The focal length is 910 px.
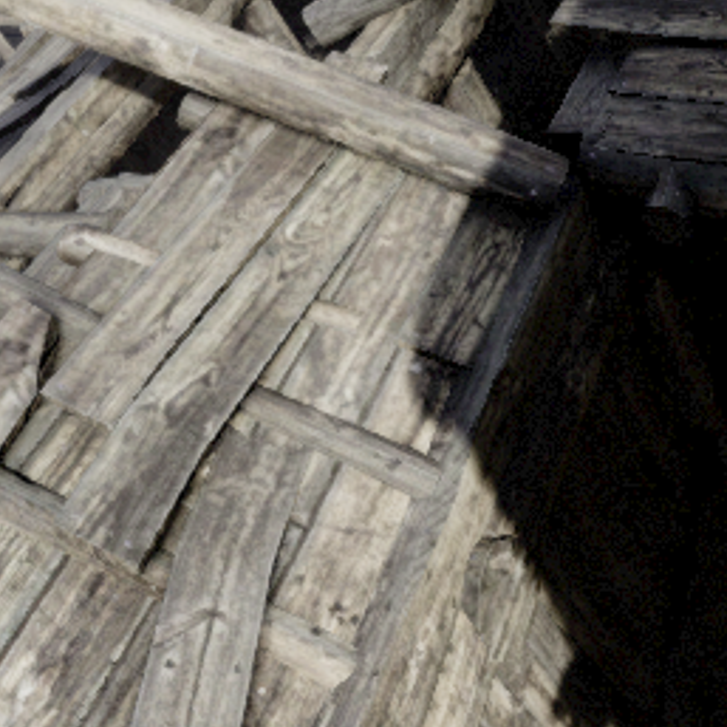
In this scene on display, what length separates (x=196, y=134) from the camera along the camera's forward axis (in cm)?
564

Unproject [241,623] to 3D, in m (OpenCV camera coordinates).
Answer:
(-0.50, 1.06, 4.19)

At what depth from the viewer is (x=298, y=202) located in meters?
5.27

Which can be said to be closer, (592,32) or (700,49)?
(700,49)

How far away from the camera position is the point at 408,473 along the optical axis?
4.54 meters

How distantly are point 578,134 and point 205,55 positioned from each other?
7.76 ft

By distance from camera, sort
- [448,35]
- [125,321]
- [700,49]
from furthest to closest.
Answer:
[448,35] > [700,49] > [125,321]

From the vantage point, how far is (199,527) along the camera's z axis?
440 cm

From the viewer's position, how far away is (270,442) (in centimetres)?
466

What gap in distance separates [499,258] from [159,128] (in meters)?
10.1

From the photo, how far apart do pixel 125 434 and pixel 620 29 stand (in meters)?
3.98

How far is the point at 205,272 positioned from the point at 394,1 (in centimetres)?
397

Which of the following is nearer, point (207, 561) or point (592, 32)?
point (207, 561)

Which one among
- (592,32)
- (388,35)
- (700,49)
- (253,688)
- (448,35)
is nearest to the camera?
(253,688)

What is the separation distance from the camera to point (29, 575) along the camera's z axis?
4.40m

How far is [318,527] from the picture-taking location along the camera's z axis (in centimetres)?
449

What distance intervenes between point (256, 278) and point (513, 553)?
6.35 feet

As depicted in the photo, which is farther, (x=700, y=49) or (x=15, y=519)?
(x=700, y=49)

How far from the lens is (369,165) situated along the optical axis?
5.43 meters

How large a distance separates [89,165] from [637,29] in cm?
645

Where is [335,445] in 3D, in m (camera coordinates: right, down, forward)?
(-0.12, 0.36, 4.62)

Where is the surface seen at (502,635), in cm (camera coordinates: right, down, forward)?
(69, 126, 463)

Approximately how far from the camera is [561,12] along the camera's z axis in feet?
19.4
